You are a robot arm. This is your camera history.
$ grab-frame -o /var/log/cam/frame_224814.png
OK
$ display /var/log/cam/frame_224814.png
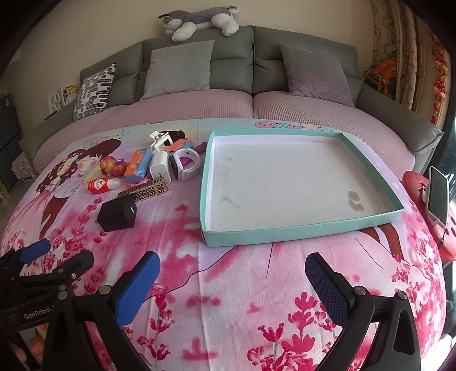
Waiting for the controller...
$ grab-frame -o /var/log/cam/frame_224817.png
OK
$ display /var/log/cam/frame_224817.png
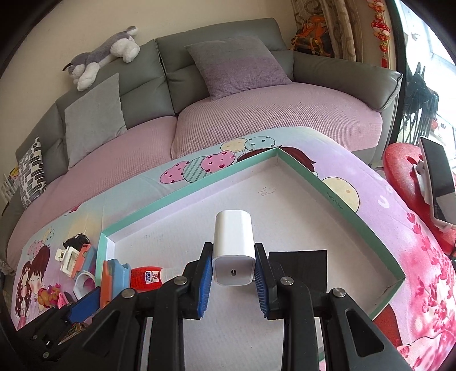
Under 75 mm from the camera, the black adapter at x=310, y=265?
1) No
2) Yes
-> 1
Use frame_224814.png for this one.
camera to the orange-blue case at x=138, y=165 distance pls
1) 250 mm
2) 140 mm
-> 1
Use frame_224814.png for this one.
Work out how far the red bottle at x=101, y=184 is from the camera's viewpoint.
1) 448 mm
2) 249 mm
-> 2
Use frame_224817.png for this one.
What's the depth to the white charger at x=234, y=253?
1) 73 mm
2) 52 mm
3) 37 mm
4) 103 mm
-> 4
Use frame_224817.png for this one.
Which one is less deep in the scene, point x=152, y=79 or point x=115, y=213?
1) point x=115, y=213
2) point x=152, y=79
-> 1
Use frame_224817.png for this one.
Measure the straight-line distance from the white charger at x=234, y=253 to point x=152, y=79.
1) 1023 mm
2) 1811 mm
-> 1
